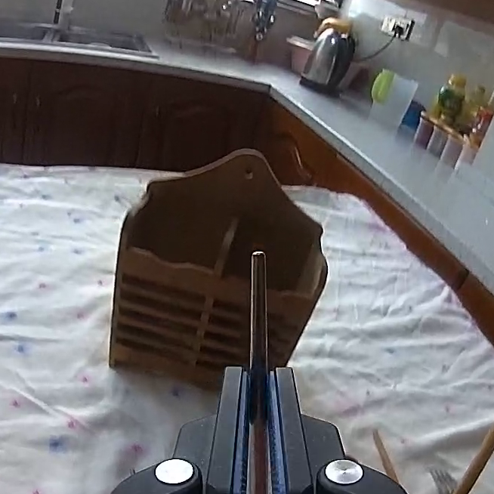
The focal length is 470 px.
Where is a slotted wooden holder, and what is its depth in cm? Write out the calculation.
Pixel: (186, 242)
Endpoints: (209, 388), (233, 152)
Span in the image = sqrt((233 - 209)^2 + (388 - 152)^2) = 237 px
Actual span ≈ 19.1 cm
Depth = focal length * actual span / span in the image = 470 * 19.1 / 237 = 37.9 cm
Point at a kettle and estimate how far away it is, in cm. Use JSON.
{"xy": [329, 65], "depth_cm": 143.7}
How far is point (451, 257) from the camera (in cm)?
73.1
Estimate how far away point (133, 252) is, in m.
0.314
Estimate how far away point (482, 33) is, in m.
1.252
